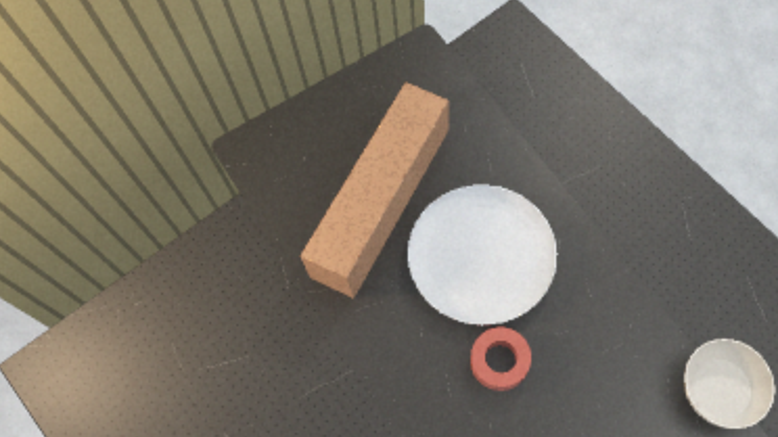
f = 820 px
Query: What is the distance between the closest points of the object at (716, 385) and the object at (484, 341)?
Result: 15 cm
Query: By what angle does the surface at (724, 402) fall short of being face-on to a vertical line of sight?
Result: 0°
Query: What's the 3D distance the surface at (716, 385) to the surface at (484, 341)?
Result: 23 cm
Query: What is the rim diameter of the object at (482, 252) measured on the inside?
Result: 15 cm
